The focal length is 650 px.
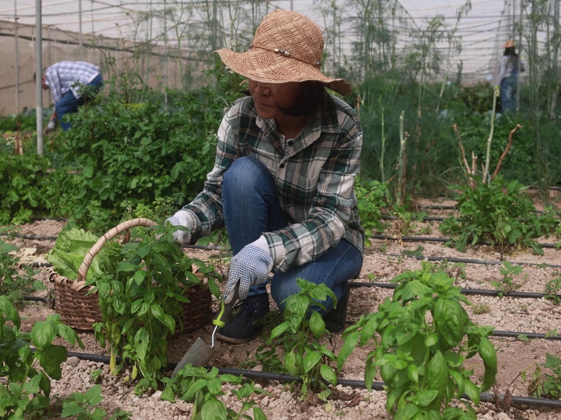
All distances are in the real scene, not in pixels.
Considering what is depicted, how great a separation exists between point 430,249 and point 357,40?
3.24 meters

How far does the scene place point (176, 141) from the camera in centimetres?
414

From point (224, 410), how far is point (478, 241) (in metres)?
2.74

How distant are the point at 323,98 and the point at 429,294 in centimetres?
109

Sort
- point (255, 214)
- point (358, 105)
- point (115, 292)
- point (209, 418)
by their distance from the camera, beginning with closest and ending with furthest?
point (209, 418) → point (115, 292) → point (255, 214) → point (358, 105)

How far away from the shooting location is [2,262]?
9.67ft

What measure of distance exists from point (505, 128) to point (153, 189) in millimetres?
3929

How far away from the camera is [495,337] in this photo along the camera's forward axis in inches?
105

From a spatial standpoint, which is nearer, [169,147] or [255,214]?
[255,214]

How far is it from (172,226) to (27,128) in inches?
368

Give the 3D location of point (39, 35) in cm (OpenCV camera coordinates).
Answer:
(-190, -137, 511)

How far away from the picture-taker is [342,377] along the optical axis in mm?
2283

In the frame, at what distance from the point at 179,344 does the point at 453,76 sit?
10651 mm

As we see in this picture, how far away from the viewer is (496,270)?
3.54 meters

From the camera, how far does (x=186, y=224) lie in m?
2.40

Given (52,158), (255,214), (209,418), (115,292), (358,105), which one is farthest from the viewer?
(52,158)

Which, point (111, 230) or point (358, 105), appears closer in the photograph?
point (111, 230)

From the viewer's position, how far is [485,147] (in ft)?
20.8

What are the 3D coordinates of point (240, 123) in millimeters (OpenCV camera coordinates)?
(-159, -342, 2565)

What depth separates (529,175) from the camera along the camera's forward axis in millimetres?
5575

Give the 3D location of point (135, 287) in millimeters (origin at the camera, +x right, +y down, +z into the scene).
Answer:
(-464, 249, 2072)

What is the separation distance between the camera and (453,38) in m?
6.45

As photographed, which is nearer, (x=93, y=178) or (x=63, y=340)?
(x=63, y=340)
